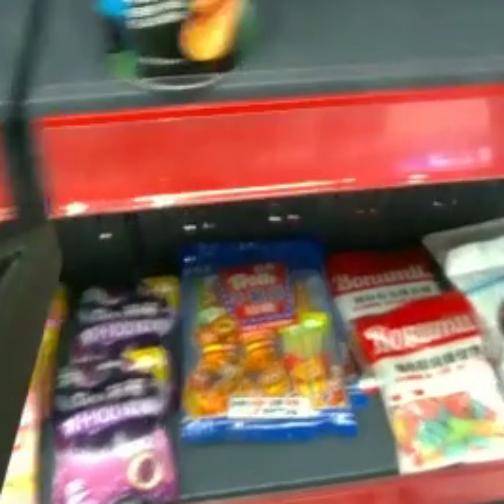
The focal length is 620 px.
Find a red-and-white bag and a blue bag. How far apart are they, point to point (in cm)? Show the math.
Red-and-white bag: pixel (428, 352), depth: about 60.4 cm
Blue bag: pixel (257, 335), depth: about 61.4 cm
Gap in the image plane: about 16.7 cm
Depth gap = 61.4 - 60.4 = 1.0 cm
Straight-line distance = sqrt(gap in the image plane^2 + depth gap^2) = sqrt(16.7^2 + 1.0^2) = 16.7 cm
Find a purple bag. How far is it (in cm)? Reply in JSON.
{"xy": [115, 398], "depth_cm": 58.8}
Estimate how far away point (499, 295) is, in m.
0.64
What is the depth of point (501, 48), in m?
0.26
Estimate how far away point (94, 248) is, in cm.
68.0
